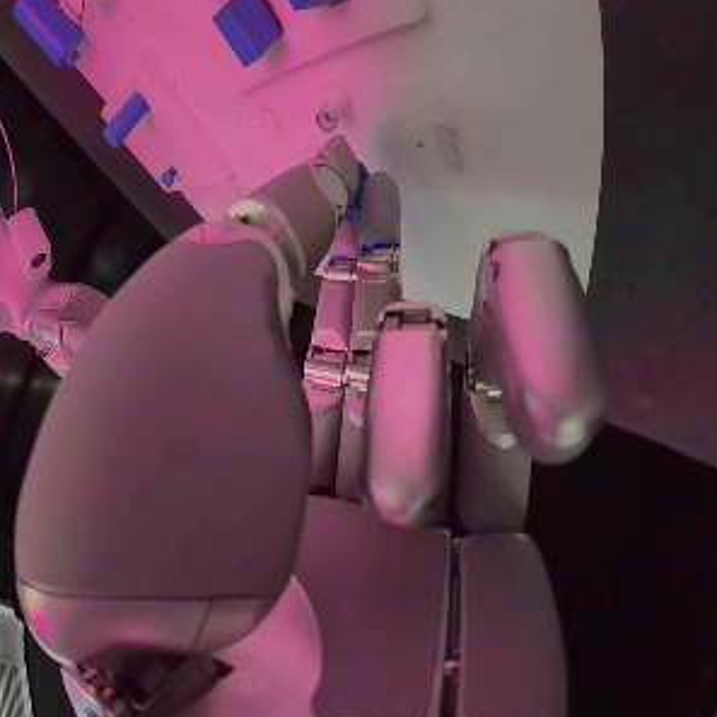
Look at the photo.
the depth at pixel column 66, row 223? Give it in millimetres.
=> 568
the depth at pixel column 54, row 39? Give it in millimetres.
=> 123
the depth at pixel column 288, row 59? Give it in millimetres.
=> 113
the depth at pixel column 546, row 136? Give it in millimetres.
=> 100
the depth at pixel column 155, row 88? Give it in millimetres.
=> 166
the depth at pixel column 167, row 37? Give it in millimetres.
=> 129
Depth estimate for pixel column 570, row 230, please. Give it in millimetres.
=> 126
